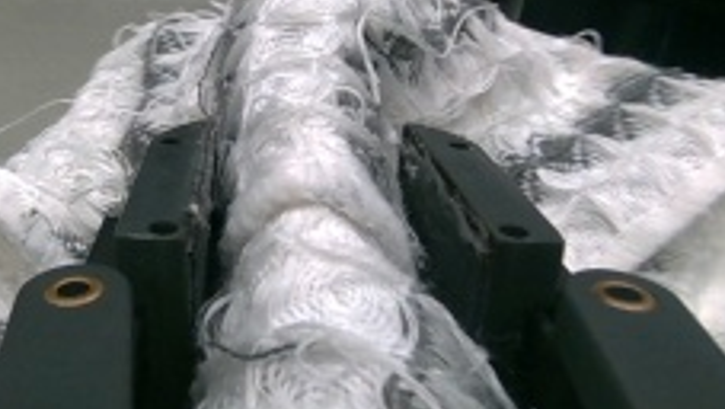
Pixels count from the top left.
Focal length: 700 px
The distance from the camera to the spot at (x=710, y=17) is 46.7 in.
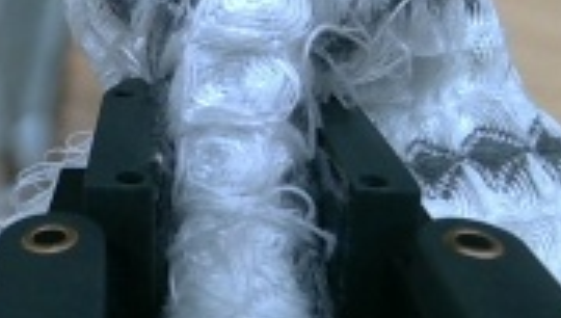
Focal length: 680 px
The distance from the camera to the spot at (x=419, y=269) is 2.9 in.
